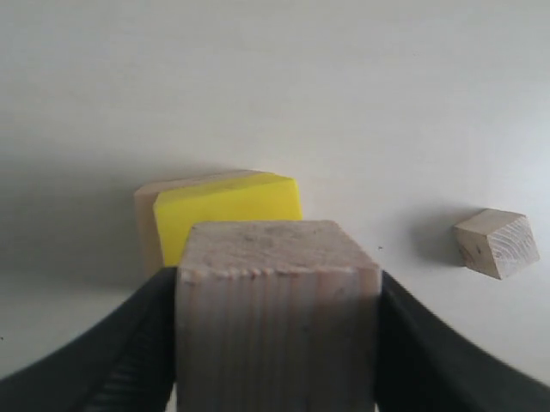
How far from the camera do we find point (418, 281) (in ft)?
1.169

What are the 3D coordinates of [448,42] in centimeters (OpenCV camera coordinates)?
(14.3, -11.8, 34.9)

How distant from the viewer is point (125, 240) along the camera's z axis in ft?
0.990

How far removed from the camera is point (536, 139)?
1.224ft

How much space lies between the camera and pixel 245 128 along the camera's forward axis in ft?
1.039

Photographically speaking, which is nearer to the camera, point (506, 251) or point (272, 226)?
point (272, 226)

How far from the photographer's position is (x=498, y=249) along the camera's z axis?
326 mm

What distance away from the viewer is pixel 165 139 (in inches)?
11.97

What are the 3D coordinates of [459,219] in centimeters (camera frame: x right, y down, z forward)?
(15.8, 2.8, 36.2)

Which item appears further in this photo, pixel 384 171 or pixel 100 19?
pixel 384 171

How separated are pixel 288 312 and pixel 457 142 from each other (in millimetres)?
309

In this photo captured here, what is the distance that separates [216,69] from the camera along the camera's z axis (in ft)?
1.015

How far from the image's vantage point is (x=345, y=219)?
0.339 metres

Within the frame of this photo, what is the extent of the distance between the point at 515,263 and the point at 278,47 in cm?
24.6

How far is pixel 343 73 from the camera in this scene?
331 mm

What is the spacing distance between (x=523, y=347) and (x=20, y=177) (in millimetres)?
433

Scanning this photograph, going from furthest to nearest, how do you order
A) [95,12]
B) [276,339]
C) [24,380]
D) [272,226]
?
[95,12], [272,226], [276,339], [24,380]

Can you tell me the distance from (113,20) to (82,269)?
17.4cm

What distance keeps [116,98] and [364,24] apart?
19.5 cm

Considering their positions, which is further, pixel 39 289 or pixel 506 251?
pixel 506 251

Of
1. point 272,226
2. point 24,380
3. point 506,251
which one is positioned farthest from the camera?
point 506,251

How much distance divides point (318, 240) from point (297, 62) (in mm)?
235

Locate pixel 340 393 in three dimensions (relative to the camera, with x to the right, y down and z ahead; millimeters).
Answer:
(10, 30, 62)
